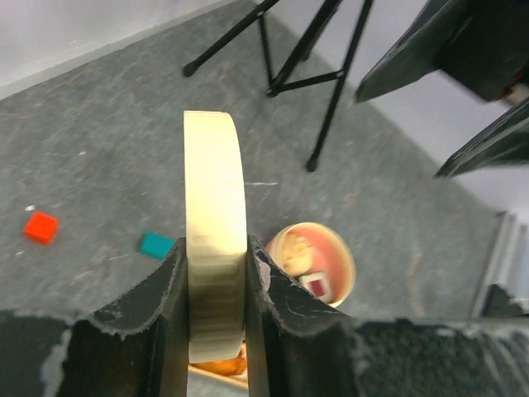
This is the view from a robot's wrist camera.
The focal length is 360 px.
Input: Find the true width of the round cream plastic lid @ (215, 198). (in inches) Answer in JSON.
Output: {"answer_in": 0.8}
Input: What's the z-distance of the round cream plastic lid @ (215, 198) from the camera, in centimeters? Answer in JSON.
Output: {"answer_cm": 12.2}
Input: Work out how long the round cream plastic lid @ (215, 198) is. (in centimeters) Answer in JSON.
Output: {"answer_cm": 9.6}
